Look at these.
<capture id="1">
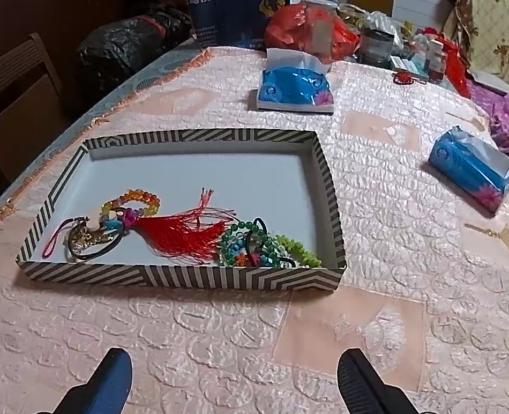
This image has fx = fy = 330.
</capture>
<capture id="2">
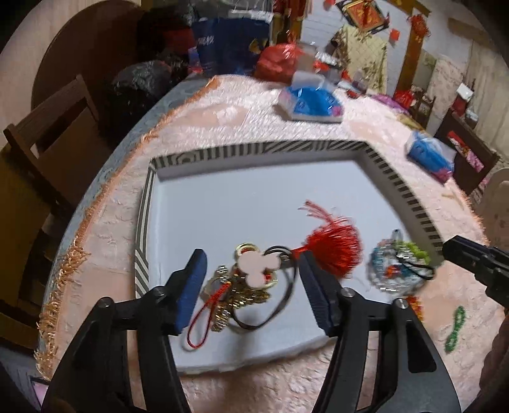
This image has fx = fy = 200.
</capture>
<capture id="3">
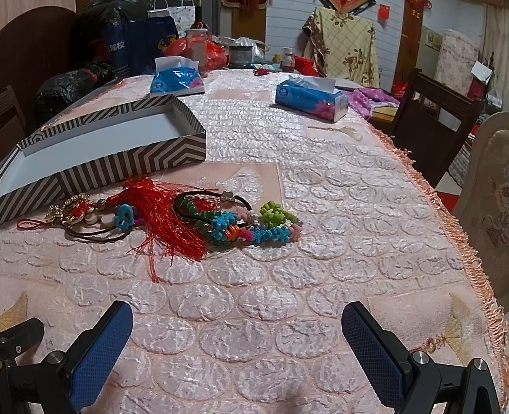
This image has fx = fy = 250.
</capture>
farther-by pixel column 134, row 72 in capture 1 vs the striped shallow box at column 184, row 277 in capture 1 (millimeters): 583
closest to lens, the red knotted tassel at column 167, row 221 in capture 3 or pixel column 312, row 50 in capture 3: red knotted tassel at column 167, row 221 in capture 3
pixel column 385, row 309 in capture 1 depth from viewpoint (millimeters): 283
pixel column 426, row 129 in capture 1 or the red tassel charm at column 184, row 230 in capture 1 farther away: pixel column 426, row 129 in capture 1
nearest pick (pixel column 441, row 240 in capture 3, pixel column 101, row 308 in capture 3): pixel column 101, row 308 in capture 3
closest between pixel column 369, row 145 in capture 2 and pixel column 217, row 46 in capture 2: pixel column 369, row 145 in capture 2
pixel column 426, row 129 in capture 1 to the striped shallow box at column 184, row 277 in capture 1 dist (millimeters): 520
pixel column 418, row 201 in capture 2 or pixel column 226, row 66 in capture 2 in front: pixel column 418, row 201 in capture 2
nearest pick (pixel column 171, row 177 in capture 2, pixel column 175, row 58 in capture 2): pixel column 171, row 177 in capture 2
